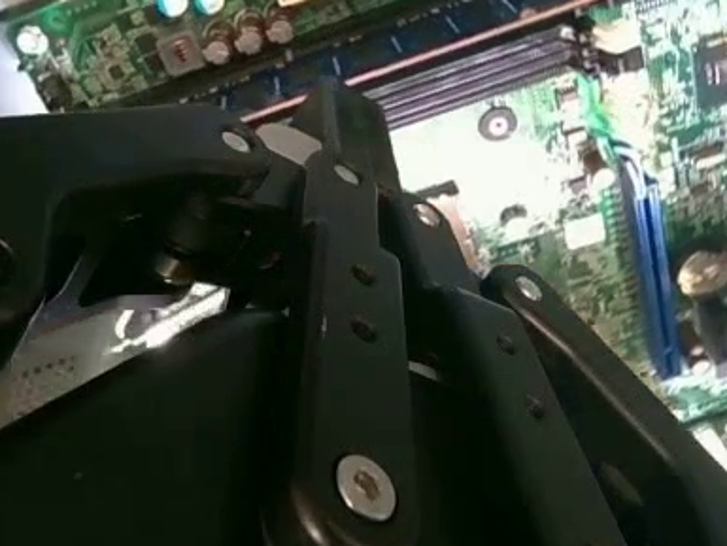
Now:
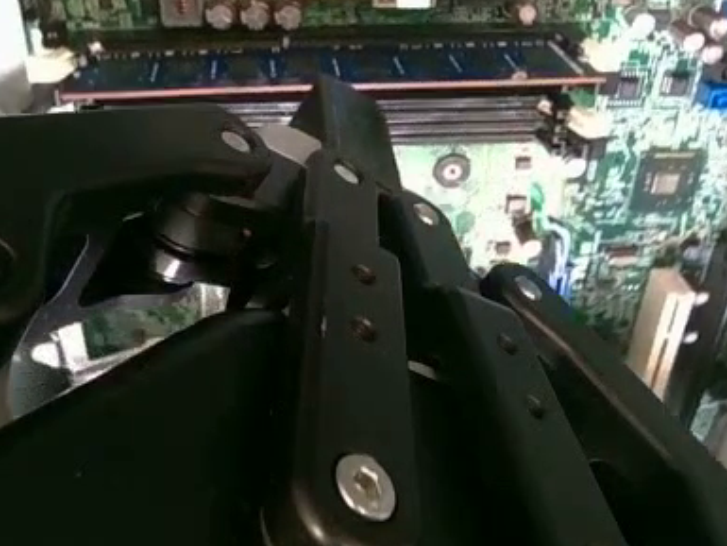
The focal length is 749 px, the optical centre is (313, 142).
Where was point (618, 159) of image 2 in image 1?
[668, 61]
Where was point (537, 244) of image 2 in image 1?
[608, 173]
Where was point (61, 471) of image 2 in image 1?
on the gripper
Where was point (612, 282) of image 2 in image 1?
[707, 185]
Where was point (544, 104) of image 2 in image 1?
[567, 32]
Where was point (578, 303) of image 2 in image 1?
[679, 216]
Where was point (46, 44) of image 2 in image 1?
hidden
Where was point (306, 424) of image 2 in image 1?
on the gripper
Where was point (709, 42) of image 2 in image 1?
out of view
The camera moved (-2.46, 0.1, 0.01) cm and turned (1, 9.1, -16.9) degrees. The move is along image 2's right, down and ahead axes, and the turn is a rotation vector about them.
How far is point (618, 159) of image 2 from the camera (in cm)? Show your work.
In image 1: (668, 61)
Lens distortion: small
Without the rotation = (668, 61) rotated by (-1, -9.1, 16.9) degrees = (538, 162)
Parallax in x = 538 − 618 = -80 px
Pixels from centre = 538 − 313 = 225 px
Depth = (focal length × move right − pixels from centre × move ahead) ÷ parallax = (749 × (-2.46) − 225 × 0.01) ÷ (-80) = (-1842.54 − 2.25) ÷ (-80) = -1844.79 ÷ (-80) = 23.1 cm
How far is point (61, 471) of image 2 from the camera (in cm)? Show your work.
In image 1: it moves with the camera, so can't triangulate
Depth by eye ≈ 6.0 cm
